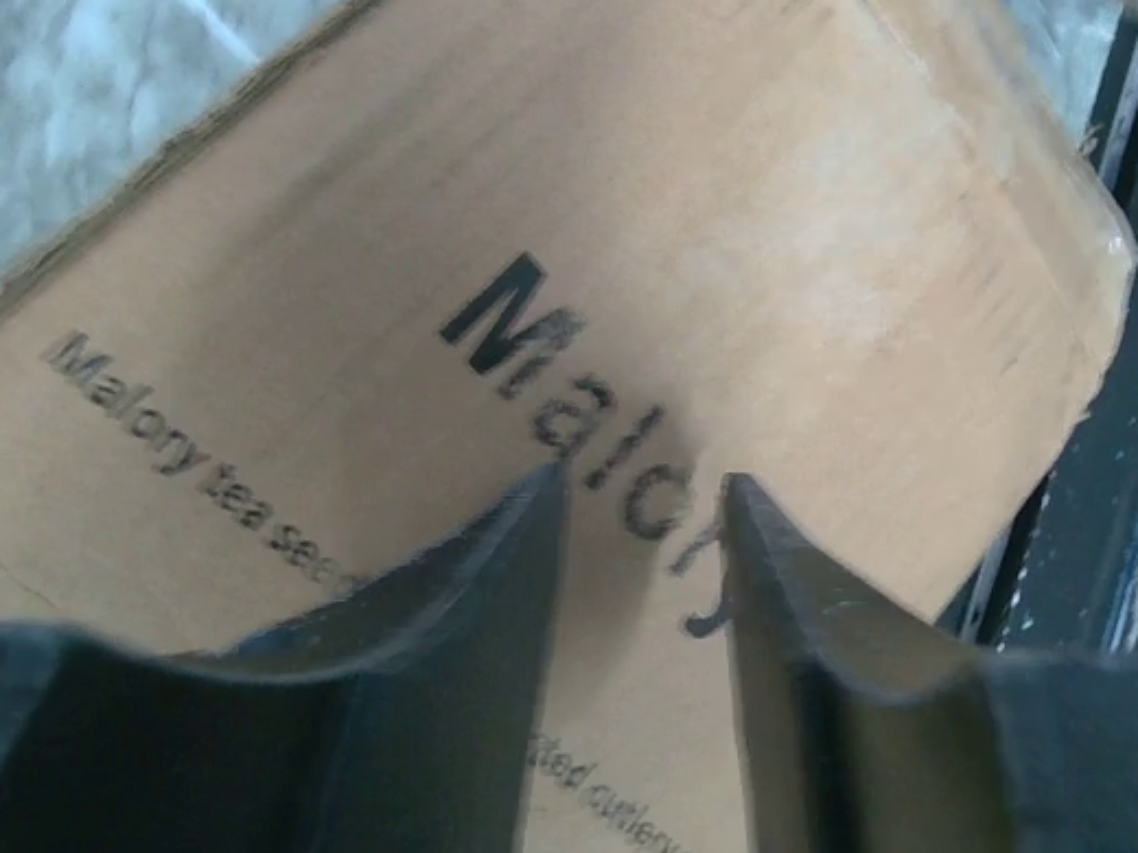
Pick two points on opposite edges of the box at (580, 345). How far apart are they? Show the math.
Physical size ≈ 16.5 cm
Edges: (238, 89), (933, 610)
Apparent size = √((933 − 238)² + (610 − 89)²) = 869 px
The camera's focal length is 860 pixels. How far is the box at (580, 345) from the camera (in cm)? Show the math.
Distance = focal length × physical size ÷ apparent size = 860 × 16.5 ÷ 869 = 16.3 cm
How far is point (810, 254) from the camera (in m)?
0.169
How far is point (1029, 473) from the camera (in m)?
0.197
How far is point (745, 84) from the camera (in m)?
0.159
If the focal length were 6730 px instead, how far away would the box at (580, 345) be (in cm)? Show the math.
Distance = focal length × physical size ÷ apparent size = 6730 × 16.5 ÷ 869 = 127.8 cm
